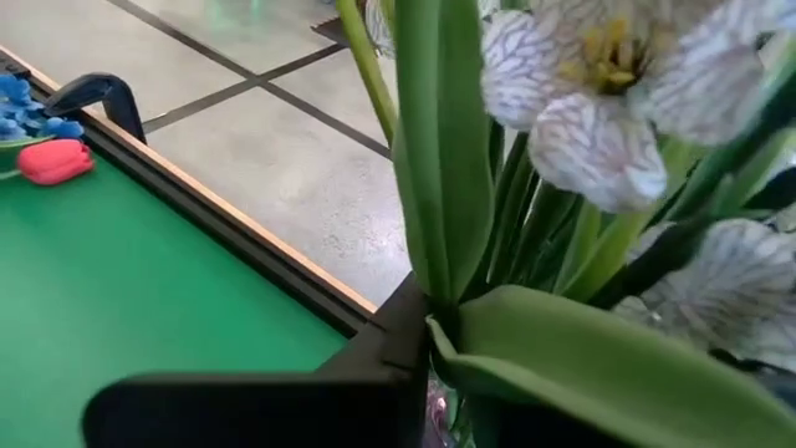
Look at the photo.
Query: Camera view: the white veined blossoms seen at (597, 100) left or right of the gripper?
Options: right | left
Result: right
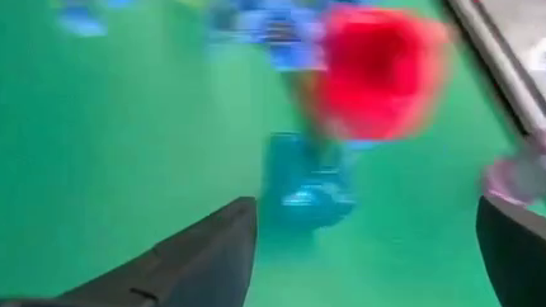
Query: Camera view: the blue vase seen at (304, 185) left or right of the gripper?
Options: left | right
Result: left
